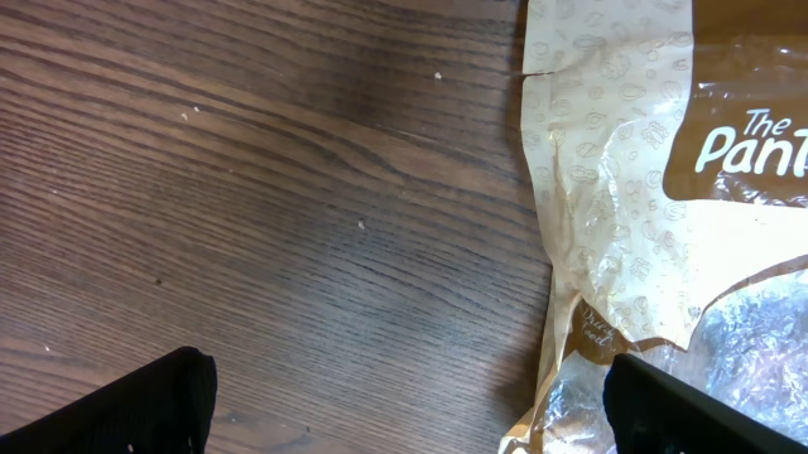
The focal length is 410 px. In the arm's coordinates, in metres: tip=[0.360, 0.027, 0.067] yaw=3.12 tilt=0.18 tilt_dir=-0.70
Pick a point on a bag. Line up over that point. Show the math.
Bag: at (665, 87)
Where the gripper would land: (428, 251)
Gap right in the picture ≈ 0.065 m
Gap up in the picture ≈ 0.063 m
Picture right, in the arm's axes = (cos(yaw), sin(yaw)) = (cos(3.12), sin(3.12)) = (-1.000, 0.022)
Picture up, in the arm's axes = (-sin(yaw), cos(yaw)) = (-0.022, -1.000)
Move = gap right · picture right + gap up · picture up = 0.065 · (-1.000, 0.022) + 0.063 · (-0.022, -1.000) = (-0.066, -0.062) m
Goal = tip + move = (0.360, 0.027) + (-0.066, -0.062) = (0.294, -0.035) m
Distance to move = √((-0.066)² + (-0.062)²) = 0.091 m
Lined up before moving (within 0.02 m)? 0.091 ≥ 0.02, so no
